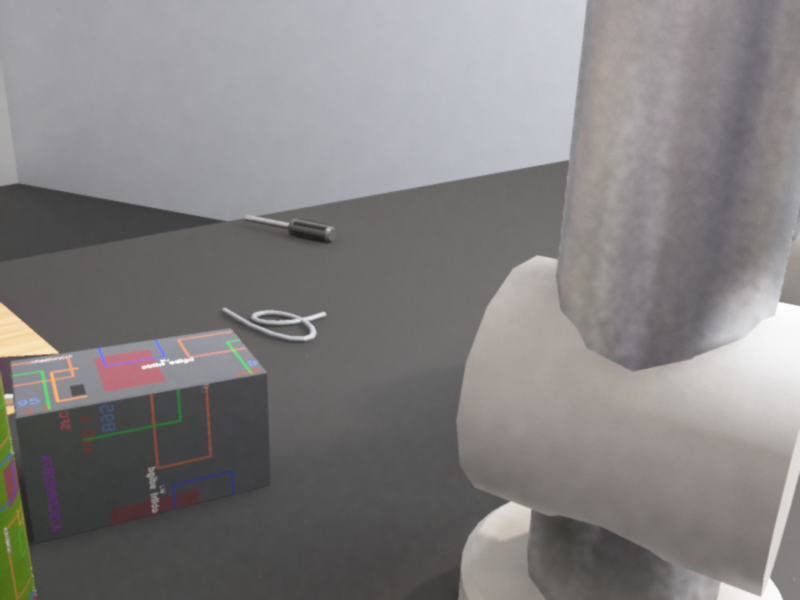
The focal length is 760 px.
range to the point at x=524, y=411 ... 267 mm
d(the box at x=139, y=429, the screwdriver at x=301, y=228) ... 564 mm
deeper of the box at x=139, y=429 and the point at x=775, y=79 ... the box at x=139, y=429
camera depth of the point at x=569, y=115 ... 2631 mm
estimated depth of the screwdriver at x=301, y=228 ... 926 mm
